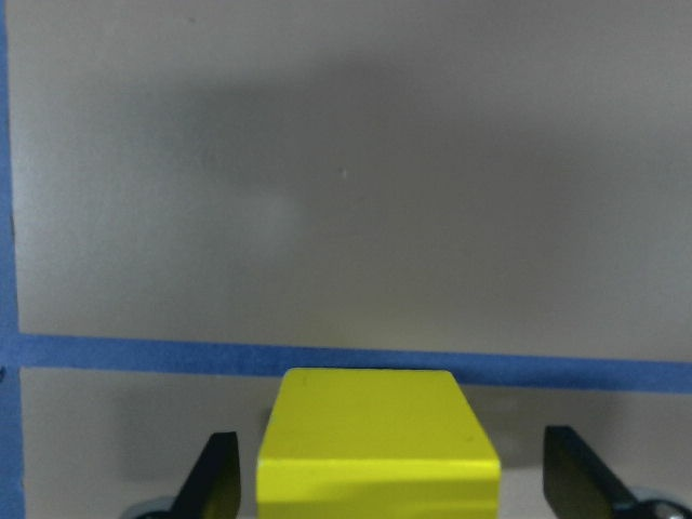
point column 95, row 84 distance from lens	0.138 metres
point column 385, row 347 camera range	0.150 metres
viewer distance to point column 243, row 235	0.145 metres
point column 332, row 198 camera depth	0.144 metres
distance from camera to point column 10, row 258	0.145 metres
